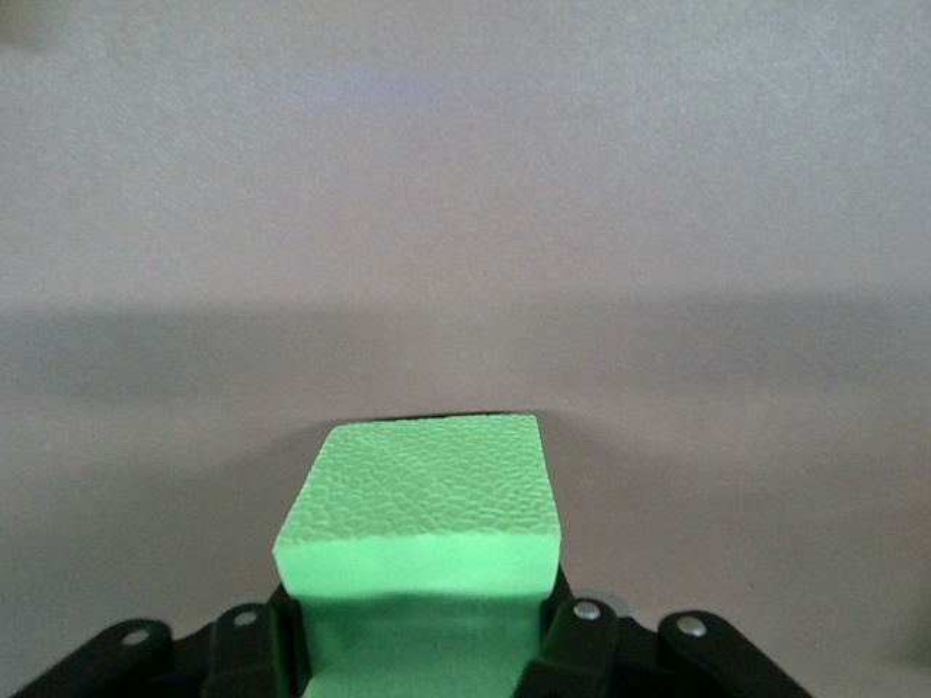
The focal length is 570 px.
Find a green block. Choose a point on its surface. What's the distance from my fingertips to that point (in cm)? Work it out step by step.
Where the fingertips would meet: at (432, 556), depth ≈ 16.4 cm
Green block: at (418, 541), depth ≈ 11.0 cm
Forward = object depth - fingertip depth = 11.0 - 16.4 = -5.4 cm
Right of the fingertips ≈ 0.1 cm
Down from the fingertips ≈ -2.3 cm
Straight-line distance = √(forward² + right² + down²) = √((-5.4)² + 0.1² + (-2.3)²) = 5.9 cm
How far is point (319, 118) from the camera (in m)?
0.16
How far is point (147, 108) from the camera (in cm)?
15.9
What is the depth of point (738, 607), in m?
0.20
